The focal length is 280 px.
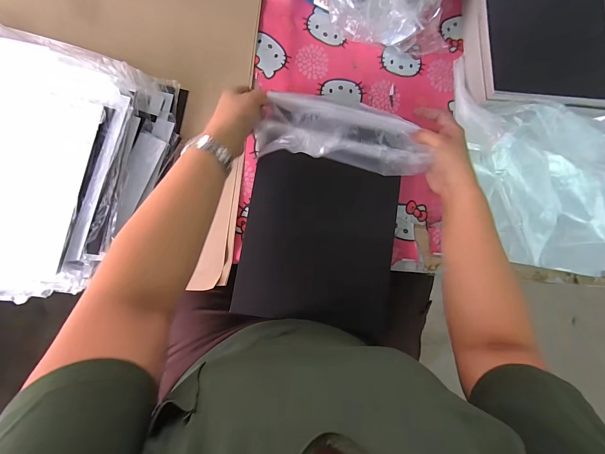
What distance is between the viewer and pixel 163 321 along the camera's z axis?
0.270m

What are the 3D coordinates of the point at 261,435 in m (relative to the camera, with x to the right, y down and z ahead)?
(-0.027, 0.141, 0.189)

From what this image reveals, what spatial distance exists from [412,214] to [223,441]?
0.458 m

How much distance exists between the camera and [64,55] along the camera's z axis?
15.75 inches

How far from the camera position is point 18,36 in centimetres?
43.7

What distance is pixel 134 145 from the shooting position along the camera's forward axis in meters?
0.443

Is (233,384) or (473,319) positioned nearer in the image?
(233,384)

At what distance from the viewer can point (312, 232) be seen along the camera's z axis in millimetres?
614

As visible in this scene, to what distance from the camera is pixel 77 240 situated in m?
0.405

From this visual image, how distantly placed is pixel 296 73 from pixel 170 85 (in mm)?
222

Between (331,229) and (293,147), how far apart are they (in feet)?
0.810

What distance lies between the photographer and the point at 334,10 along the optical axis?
463 millimetres

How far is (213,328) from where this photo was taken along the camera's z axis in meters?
0.488

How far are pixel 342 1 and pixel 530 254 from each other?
0.565 m

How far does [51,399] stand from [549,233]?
2.416 feet

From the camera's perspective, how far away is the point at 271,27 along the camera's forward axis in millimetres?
518

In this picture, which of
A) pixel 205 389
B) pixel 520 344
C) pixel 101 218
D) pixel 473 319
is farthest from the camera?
pixel 101 218

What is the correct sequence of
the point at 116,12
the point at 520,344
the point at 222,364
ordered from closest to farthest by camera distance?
the point at 222,364, the point at 520,344, the point at 116,12

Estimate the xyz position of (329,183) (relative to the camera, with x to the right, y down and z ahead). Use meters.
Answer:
(0.057, -0.092, 0.594)

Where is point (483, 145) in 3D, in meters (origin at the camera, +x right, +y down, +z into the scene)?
(0.342, -0.154, 0.531)

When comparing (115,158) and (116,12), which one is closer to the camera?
(115,158)

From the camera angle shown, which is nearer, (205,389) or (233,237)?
(205,389)

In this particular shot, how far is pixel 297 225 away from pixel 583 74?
669 millimetres
